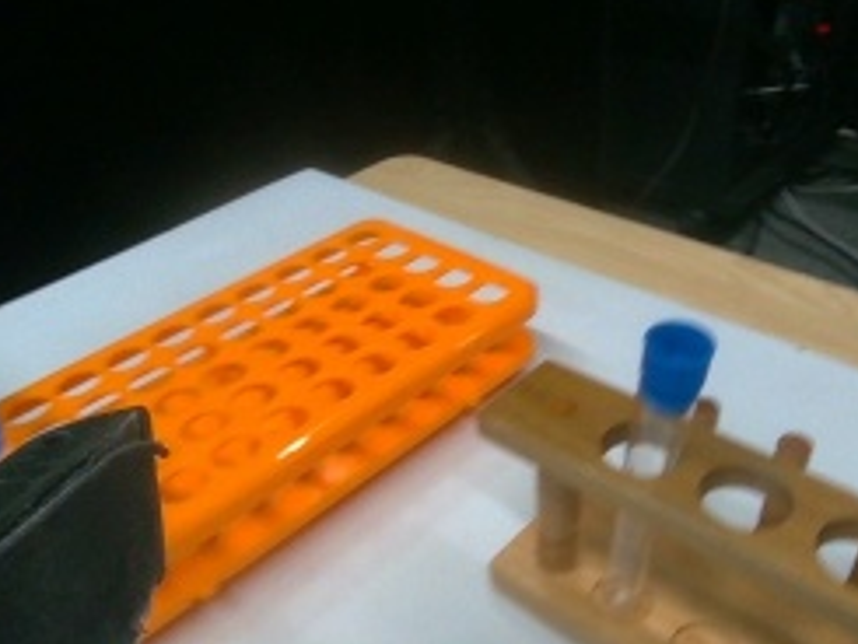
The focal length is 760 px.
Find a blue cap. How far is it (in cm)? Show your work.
Pixel: (677, 341)
Opposite edges: (677, 323), (677, 411)
Size in pixels = 411 - 323 = 88 px
Real size ≈ 2.1 cm
Distance from the camera = focal length * real size / size in pixels = 760 * 2.1 / 88 = 18.1 cm
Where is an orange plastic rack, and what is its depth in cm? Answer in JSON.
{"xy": [295, 379], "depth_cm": 31.5}
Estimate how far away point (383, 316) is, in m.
0.341
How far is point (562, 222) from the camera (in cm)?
53.6
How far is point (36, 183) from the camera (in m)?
1.058
